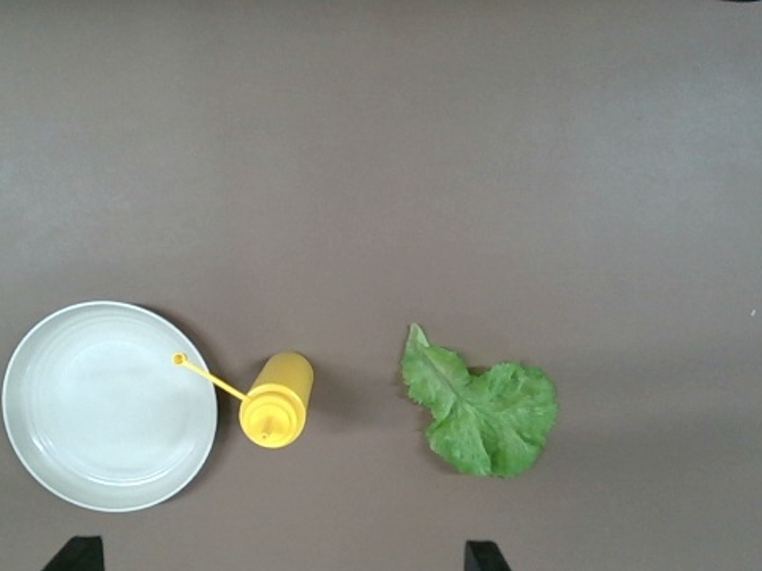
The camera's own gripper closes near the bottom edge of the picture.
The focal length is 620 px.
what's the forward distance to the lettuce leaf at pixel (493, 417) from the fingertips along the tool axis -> About 39.6 cm.
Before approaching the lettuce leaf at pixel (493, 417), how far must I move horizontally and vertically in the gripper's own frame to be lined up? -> 16.5 cm right and 6.6 cm down.
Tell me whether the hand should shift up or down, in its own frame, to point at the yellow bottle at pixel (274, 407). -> Down.
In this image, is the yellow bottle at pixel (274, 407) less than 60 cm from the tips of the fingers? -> Yes.
